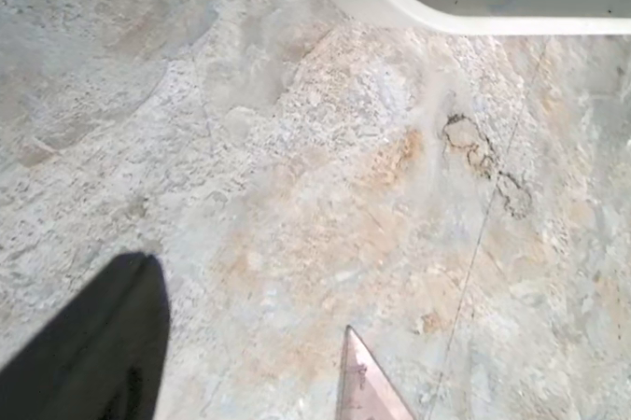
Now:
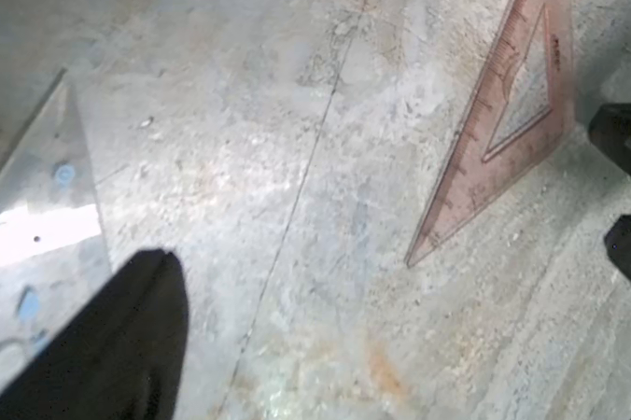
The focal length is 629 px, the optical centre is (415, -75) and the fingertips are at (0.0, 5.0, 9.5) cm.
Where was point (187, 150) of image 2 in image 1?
out of view
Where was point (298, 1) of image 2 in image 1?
[395, 379]
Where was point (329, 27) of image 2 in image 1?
[417, 397]
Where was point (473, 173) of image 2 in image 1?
out of view
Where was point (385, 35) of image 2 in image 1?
[458, 400]
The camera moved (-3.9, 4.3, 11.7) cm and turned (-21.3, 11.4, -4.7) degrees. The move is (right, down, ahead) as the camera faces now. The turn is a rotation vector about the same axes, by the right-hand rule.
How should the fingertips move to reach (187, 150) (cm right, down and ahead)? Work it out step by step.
In image 1: out of view, so can't triangulate
Depth ≈ 13.4 cm
Right of the camera ≈ -4.9 cm
Down from the camera ≈ 4.5 cm
Offset = (right, down, depth) − fingertips = (-4.9, 4.5, 13.4) − (0.0, 5.0, 9.5) = (-4.9, -0.5, 3.9) cm
Between the fingers? no
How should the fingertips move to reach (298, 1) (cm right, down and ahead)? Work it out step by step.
In image 1: (395, 379)
Lens distortion: small, but non-square pixels can throw off triangulation
Depth ≈ 14.9 cm
Right of the camera = (x − centre x) × depth ÷ focal length = (298 − 415) × 14.9 ÷ 629 = -2.8 cm
Down from the camera = (y − centre y) × depth ÷ focal length = (1 − (-75)) × 14.9 ÷ 629 = 1.8 cm
Offset = (right, down, depth) − fingertips = (-2.8, 1.8, 14.9) − (0.0, 5.0, 9.5) = (-2.8, -3.2, 5.4) cm
Between the fingers? no
